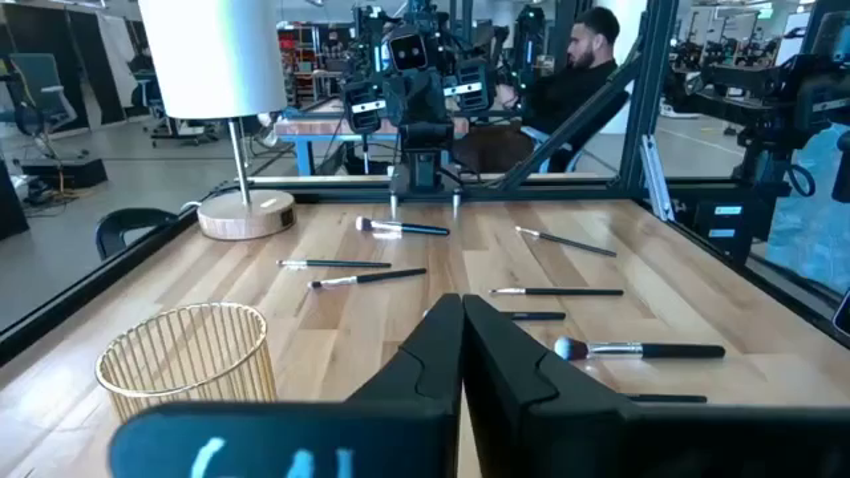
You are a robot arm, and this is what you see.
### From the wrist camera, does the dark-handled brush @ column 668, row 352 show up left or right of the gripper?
right

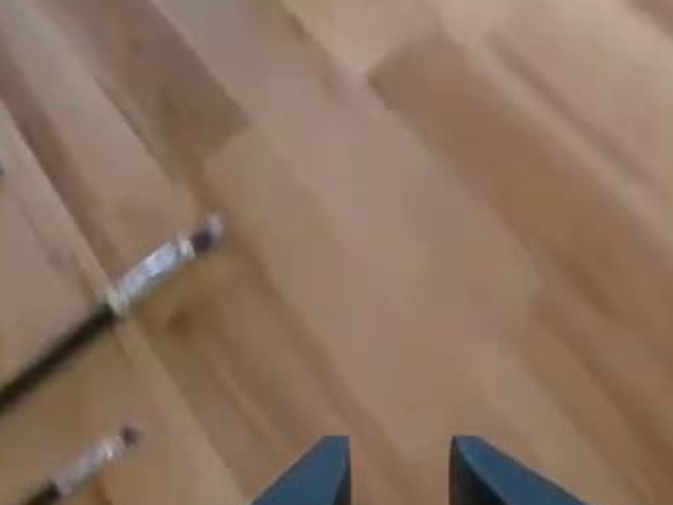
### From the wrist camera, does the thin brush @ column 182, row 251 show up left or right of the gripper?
left

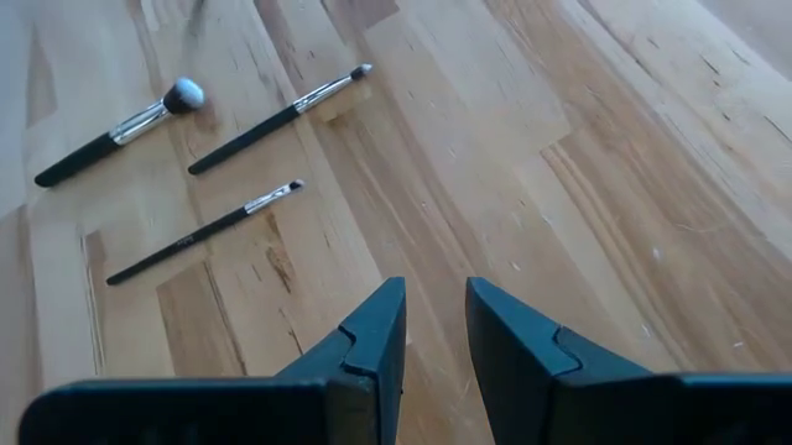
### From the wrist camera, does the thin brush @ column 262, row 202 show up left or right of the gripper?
left

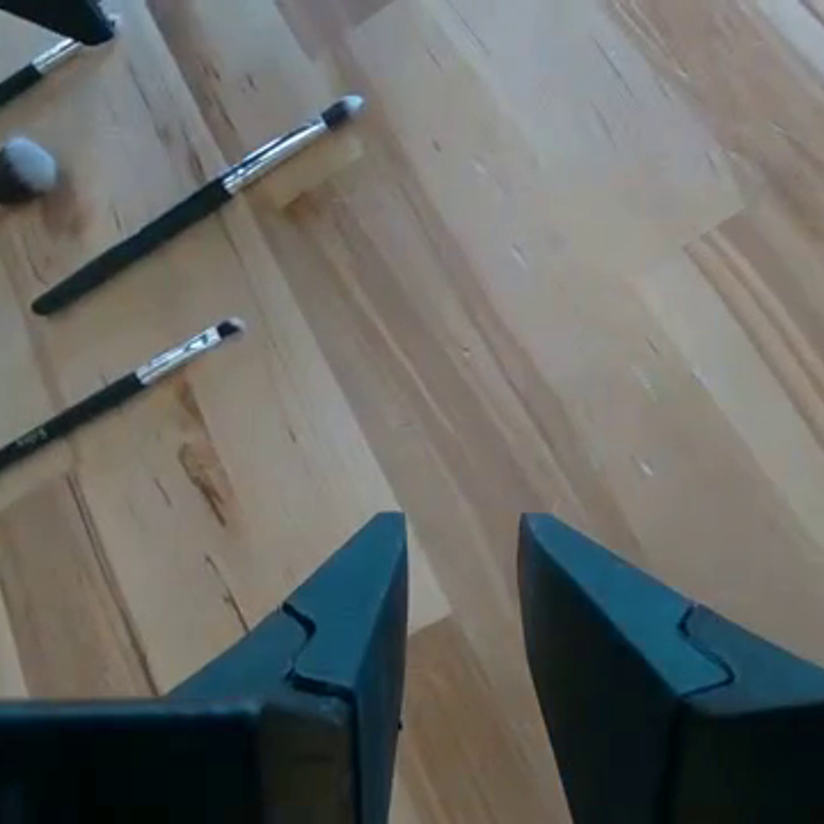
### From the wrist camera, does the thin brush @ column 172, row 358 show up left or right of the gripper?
left

